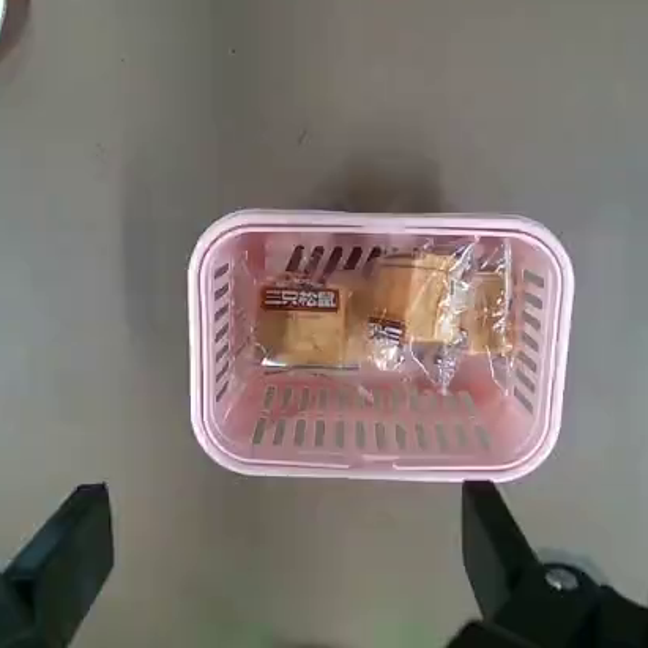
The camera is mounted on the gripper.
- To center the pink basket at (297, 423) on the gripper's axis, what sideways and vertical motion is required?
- Move 1.7 cm to the left and 11.7 cm down.
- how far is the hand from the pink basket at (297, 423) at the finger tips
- That's about 37.5 cm.
